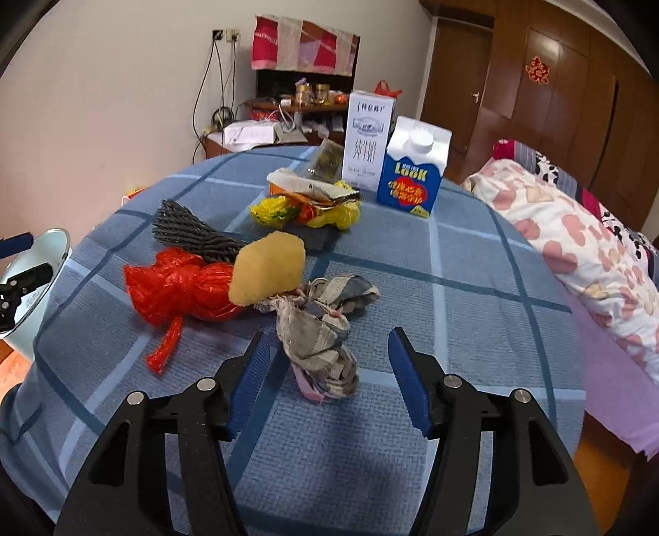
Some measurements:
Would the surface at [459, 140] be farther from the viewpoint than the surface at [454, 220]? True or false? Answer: true
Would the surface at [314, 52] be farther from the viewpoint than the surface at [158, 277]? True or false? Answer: true
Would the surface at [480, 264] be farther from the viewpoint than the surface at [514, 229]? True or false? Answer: false
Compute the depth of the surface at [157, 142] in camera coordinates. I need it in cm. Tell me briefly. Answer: 103.2 cm from the camera.
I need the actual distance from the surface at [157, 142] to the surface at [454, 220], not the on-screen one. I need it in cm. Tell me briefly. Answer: ~145.8 cm
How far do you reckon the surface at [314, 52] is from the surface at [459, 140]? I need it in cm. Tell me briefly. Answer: Somewhere around 271.1 cm.
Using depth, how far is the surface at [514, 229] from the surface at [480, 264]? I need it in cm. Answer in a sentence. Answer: They're about 13.7 cm apart.
